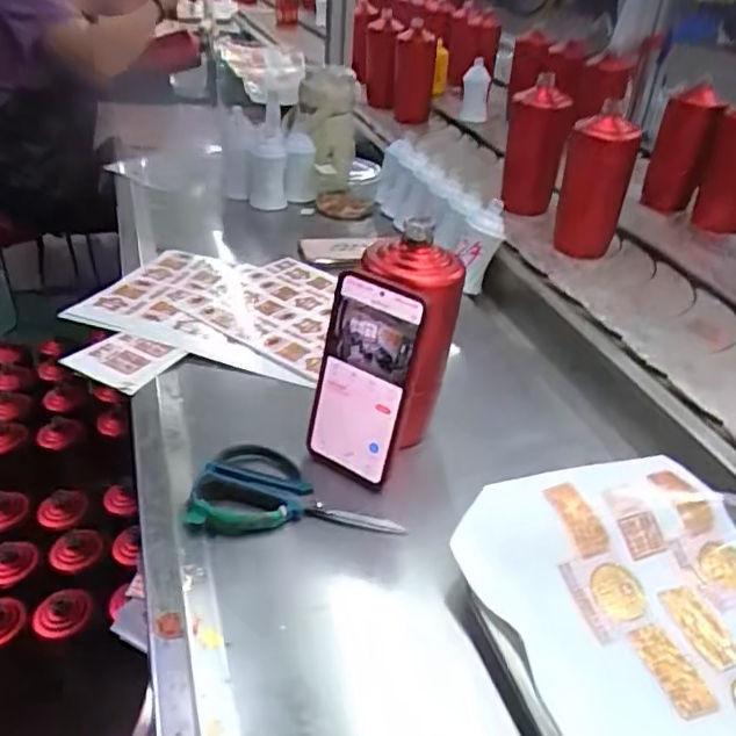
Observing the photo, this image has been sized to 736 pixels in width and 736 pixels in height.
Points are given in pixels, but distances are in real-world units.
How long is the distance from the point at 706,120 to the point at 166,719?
109.0 centimetres

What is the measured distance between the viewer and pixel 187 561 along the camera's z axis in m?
0.473

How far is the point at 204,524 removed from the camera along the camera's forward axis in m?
0.494

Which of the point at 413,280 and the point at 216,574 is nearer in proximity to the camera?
the point at 216,574

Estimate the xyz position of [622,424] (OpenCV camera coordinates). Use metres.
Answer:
(0.271, 0.060, 0.712)

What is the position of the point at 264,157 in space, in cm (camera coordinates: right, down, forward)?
(-15.8, -32.0, 101.7)

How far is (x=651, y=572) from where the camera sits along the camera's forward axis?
487mm

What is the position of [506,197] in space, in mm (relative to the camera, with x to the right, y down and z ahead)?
(220, -270, 1063)

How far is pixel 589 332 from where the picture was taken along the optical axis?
2.526 ft

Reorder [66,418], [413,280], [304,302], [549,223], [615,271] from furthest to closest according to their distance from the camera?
[66,418] → [549,223] → [615,271] → [304,302] → [413,280]

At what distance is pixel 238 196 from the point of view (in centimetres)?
111.1

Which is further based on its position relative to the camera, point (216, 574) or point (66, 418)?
point (66, 418)

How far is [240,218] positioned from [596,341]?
60.6 cm

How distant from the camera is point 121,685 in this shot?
2.984 ft

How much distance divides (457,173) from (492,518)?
63.4 cm

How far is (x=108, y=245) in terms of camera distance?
173.6cm

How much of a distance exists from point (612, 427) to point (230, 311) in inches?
17.29

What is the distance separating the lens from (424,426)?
60.2cm

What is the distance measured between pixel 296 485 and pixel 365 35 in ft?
4.287

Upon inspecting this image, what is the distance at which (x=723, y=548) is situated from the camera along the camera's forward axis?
50.6 cm

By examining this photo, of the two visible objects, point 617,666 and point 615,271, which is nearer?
point 617,666

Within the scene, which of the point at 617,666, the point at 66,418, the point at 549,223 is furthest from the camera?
the point at 66,418

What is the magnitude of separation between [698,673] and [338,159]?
0.845 m
